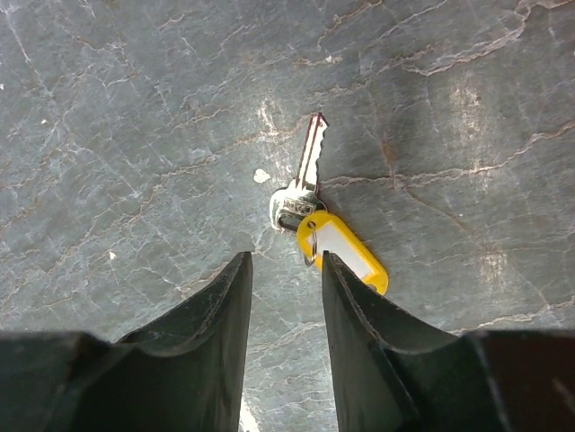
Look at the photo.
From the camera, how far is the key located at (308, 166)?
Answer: ~6.3 in
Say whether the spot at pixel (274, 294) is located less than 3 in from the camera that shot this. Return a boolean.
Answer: false
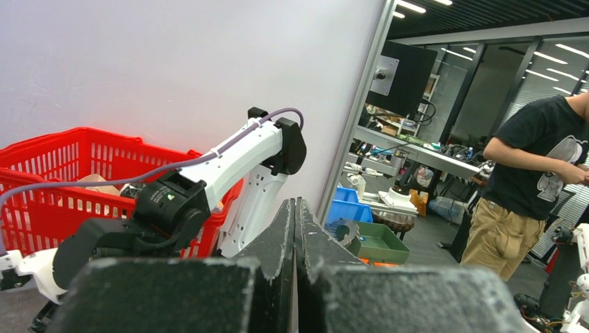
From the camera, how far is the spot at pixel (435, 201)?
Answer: ~156.7 in
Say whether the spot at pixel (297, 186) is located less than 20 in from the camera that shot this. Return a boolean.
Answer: false
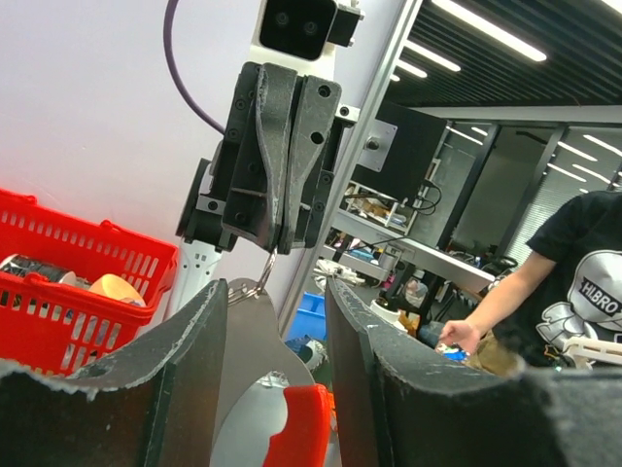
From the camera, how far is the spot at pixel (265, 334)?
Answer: ~7.2 in
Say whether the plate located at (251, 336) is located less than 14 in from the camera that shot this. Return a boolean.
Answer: true
